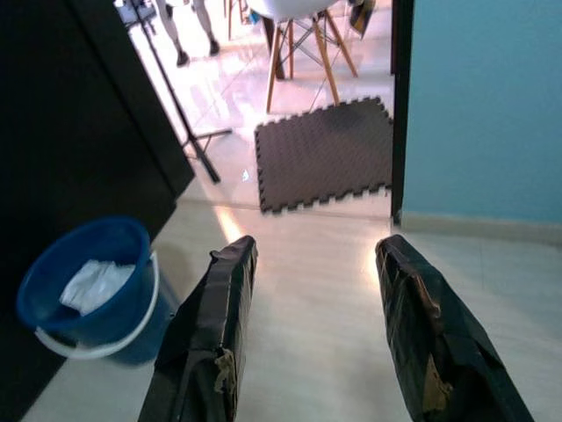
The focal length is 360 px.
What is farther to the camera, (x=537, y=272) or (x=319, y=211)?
(x=319, y=211)

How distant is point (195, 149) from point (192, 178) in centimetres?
10.6

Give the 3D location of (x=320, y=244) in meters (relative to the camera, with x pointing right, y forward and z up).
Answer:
(0.106, 0.967, -0.103)

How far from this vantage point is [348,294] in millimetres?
846

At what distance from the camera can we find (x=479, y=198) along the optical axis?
81.0 cm

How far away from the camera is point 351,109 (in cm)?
135.0

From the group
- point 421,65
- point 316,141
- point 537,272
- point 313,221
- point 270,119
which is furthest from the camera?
point 270,119

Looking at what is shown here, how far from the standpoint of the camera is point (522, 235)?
837 millimetres

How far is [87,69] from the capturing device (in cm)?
86.3

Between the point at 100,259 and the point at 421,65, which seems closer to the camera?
the point at 421,65

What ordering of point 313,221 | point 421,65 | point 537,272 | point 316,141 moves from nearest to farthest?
point 421,65, point 537,272, point 313,221, point 316,141

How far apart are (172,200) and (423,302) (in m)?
1.172

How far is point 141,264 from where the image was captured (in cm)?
70.0

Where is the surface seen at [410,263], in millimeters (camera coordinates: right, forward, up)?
(31, 84, -13)

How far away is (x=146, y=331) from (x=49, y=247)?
30.4 centimetres

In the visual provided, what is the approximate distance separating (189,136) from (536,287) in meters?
1.105

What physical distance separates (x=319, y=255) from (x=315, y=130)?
549 millimetres

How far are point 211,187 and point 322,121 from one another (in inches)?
18.90

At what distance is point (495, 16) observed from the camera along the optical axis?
22.10 inches

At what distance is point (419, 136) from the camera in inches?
30.05

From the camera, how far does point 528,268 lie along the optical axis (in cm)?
80.7

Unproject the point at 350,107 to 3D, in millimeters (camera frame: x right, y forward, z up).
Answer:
(266, 1360, 374)

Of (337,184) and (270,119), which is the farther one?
(270,119)
